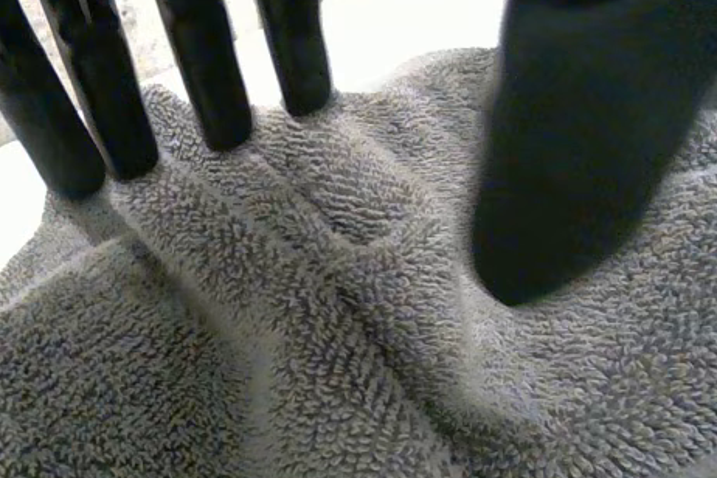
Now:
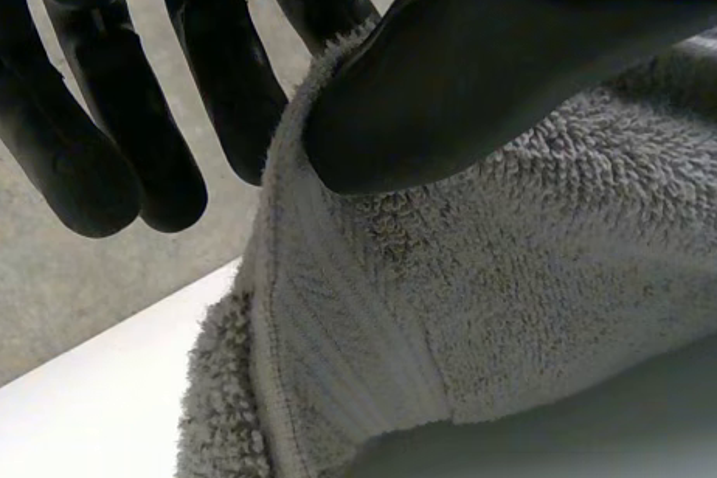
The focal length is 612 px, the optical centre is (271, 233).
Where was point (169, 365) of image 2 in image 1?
out of view
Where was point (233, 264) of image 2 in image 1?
out of view
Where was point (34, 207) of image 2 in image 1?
out of view
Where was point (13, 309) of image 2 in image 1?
out of view
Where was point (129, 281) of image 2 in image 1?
out of view
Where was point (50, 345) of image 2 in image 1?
out of view
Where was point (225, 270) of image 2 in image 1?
out of view
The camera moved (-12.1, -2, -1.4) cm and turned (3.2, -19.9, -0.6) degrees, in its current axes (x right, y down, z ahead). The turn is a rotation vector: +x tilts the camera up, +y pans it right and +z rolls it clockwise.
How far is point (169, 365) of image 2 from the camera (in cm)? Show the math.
Match in image 1: out of view, so can't triangulate
Depth ≈ 49.7 cm
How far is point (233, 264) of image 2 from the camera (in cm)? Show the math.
Match in image 1: out of view, so can't triangulate
Depth ≈ 66.0 cm
